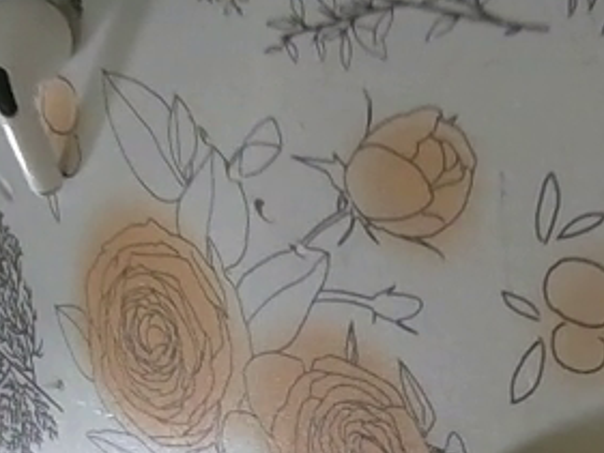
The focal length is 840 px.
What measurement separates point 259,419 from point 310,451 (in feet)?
0.034

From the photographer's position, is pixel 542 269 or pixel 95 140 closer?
pixel 542 269

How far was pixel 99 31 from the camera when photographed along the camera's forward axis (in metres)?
0.141

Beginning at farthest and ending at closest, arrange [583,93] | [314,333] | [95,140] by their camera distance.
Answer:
[95,140] > [314,333] > [583,93]

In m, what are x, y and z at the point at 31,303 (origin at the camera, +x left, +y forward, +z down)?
(0.053, 0.165, 0.015)

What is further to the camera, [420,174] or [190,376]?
[190,376]

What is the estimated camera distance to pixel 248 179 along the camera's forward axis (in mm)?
124

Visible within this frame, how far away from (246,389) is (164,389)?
0.78 inches

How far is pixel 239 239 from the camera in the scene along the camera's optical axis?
12.6cm

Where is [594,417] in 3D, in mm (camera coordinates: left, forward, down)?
(-33, 93, 22)

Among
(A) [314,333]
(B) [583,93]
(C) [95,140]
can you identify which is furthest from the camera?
(C) [95,140]

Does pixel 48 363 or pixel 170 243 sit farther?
pixel 48 363

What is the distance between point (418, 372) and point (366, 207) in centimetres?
2.3

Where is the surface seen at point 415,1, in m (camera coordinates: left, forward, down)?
(-0.014, 0.103, -0.027)

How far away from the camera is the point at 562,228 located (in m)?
0.094

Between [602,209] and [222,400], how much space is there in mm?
69

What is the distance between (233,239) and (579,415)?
0.057 meters

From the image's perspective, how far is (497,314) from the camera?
10.0 cm

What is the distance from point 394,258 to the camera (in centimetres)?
10.9

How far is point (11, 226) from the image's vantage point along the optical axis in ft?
0.543

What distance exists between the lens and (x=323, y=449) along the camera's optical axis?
0.394 ft

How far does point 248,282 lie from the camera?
0.126 m

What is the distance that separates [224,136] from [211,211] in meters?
0.012
